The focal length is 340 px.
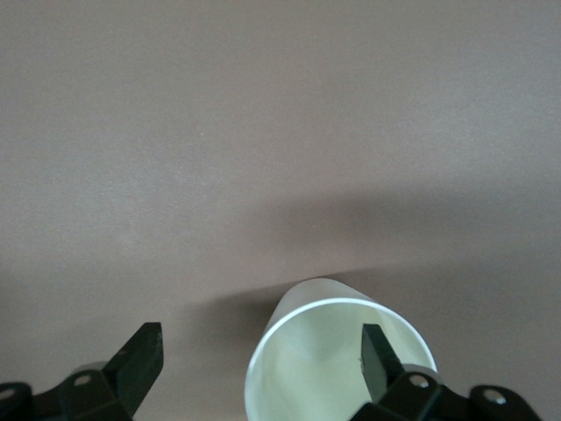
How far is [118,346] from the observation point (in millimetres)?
214

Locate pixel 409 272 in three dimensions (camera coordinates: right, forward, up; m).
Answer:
(0.080, 0.213, -0.037)

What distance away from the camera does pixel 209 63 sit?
0.209 meters

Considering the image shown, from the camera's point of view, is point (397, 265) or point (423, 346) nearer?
point (423, 346)

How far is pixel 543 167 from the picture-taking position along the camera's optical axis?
0.213 metres

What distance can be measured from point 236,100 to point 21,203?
0.490 feet

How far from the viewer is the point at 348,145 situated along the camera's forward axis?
21.1 centimetres

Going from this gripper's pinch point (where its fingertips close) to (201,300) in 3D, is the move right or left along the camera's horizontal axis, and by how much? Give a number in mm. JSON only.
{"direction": "left", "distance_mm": 41}

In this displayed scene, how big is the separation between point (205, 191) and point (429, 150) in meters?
0.142

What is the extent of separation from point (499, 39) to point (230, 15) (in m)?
0.168

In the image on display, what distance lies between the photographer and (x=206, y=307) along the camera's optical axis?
21.3 centimetres

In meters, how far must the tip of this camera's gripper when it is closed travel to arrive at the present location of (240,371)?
0.065

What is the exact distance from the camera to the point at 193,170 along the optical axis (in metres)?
0.211

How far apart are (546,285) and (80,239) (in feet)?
0.973

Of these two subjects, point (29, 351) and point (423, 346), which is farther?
point (29, 351)

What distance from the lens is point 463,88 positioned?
211mm

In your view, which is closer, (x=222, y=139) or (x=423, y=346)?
(x=423, y=346)

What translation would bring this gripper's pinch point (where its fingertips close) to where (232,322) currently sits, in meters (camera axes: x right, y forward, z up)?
(-0.022, 0.049, -0.006)

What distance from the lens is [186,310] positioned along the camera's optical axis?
0.700 ft

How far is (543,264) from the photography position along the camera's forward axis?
214 mm

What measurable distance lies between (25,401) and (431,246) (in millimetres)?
207

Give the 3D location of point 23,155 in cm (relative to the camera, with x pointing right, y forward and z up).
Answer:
(-16.2, 21.0, 3.7)

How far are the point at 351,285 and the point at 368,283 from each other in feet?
0.035

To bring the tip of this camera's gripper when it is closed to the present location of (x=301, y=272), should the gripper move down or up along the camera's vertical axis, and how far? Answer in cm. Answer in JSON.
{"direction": "up", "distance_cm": 2.6}

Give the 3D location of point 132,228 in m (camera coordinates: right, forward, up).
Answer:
(-0.094, 0.212, -0.009)
